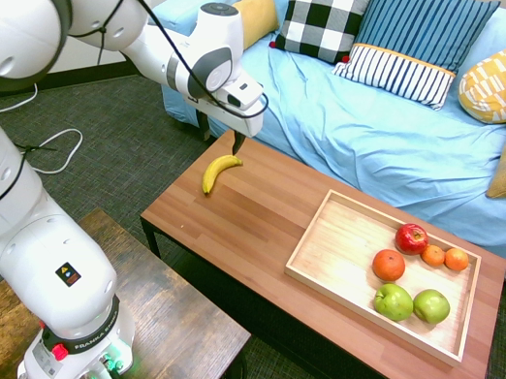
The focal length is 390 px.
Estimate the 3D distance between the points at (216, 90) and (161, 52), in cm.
11.6
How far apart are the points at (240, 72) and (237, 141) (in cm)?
17.7
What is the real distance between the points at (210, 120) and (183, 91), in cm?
26.5
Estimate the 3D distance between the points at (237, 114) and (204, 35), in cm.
20.4
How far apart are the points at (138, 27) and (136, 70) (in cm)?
26.7
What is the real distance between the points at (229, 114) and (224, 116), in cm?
1.9
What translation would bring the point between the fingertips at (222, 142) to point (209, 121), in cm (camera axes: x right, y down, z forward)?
-3.0, -5.1, -1.7
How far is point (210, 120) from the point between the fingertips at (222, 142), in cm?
6.2
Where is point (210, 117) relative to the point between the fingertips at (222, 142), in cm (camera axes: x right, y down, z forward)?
-2.8, -6.0, -2.3
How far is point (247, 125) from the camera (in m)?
0.822
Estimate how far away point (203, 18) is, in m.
0.680
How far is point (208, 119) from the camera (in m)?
0.934
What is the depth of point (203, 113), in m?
0.914
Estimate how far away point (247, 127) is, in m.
0.826
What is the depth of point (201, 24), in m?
0.679
